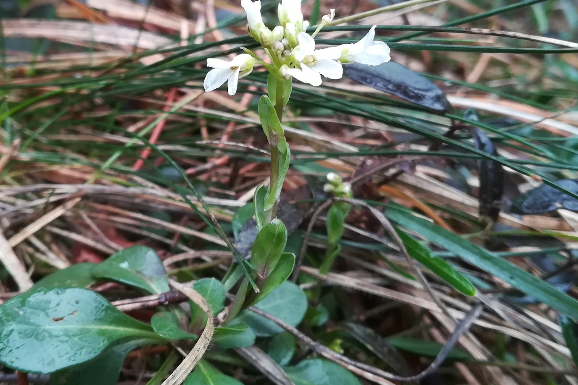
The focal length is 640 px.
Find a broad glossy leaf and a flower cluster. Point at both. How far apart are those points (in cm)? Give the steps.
Broad glossy leaf: at (57, 330), depth ≈ 10.2 cm
Flower cluster: at (293, 42), depth ≈ 8.6 cm
Difference across the image ≈ 5.6 cm
Depth difference = 10.2 - 8.6 = 1.6 cm
Total distance = sqrt(difference across the image^2 + depth difference^2) = sqrt(5.6^2 + 1.6^2) = 5.8 cm
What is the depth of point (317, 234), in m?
0.128
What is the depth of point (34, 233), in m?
0.134
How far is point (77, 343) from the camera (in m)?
0.101
